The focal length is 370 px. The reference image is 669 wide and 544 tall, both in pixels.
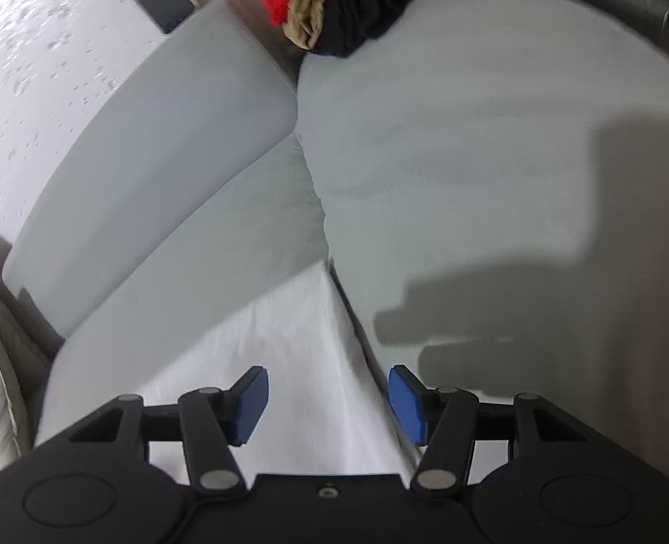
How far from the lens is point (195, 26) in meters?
0.44

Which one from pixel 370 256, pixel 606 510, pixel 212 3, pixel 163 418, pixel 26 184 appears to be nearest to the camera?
pixel 606 510

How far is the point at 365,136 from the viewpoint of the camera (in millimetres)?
286

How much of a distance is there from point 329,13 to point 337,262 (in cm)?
29.5

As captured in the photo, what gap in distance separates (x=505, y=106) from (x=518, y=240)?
0.246ft

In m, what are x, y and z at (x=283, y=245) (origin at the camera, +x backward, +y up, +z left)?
(-0.362, 0.026, 0.050)

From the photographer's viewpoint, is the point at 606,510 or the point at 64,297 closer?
the point at 606,510

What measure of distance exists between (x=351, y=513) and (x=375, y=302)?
0.582ft

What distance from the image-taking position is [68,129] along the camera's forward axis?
592 mm

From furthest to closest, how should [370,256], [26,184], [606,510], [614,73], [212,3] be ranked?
1. [26,184]
2. [212,3]
3. [370,256]
4. [614,73]
5. [606,510]

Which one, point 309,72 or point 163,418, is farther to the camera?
point 309,72

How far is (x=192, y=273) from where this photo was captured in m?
0.44

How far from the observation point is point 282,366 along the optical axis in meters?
0.26

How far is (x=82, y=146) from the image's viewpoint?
0.53 metres

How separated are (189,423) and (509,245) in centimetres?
13.8

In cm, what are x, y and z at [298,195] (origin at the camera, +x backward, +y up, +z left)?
(-39.6, 8.3, 3.9)

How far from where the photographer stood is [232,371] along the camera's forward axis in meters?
0.29

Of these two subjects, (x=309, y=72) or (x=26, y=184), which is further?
(x=26, y=184)

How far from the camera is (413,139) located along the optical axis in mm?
228

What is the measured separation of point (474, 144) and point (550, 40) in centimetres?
8.1

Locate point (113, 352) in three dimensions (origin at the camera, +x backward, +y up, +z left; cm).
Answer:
(-47.4, -11.7, 33.1)

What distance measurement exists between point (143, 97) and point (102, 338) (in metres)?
0.41

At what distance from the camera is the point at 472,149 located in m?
0.18
